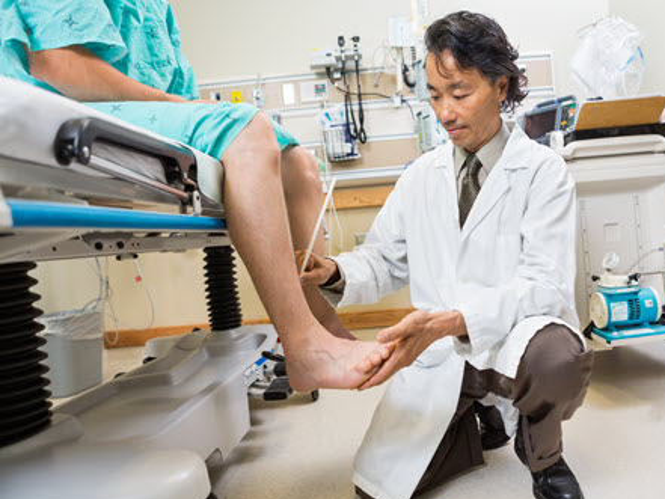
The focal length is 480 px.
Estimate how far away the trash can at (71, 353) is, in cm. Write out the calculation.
Opposite edges: (71, 310), (71, 396)
Physical size ≈ 38.4 cm
Size in pixels = 396 − 310 = 86 px
Distance from the camera = focal length × physical size / size in pixels = 480 × 38.4 / 86 = 214.3 cm
